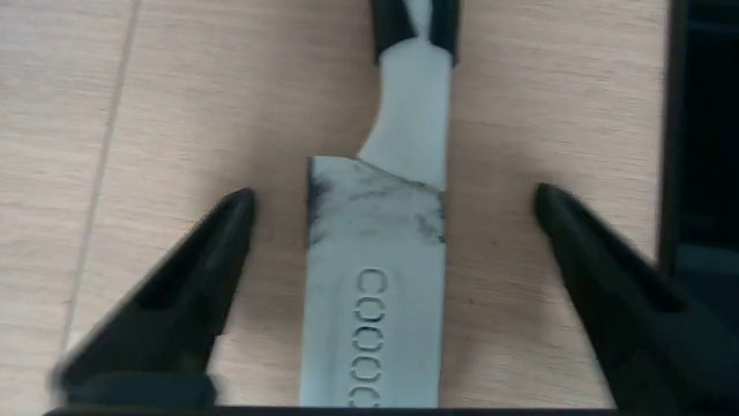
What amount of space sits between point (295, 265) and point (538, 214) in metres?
0.093

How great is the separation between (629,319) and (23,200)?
206 mm

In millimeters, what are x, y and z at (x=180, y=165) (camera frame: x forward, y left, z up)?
(148, 73, 16)

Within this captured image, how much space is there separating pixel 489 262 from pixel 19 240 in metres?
0.185

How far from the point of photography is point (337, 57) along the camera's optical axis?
0.147 metres

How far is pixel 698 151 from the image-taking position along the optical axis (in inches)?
5.57

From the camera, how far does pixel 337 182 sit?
132 millimetres

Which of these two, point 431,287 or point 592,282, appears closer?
point 592,282

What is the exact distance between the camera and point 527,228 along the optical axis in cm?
14.5

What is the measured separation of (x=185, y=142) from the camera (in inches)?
5.82

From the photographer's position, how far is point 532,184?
0.482 ft

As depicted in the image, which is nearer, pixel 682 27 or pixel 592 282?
pixel 592 282

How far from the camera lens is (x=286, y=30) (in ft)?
0.484

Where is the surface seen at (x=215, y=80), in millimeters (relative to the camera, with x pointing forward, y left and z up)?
(148, 60, 49)

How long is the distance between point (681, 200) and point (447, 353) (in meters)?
0.107

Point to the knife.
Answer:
(375,312)

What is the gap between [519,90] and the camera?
0.148m
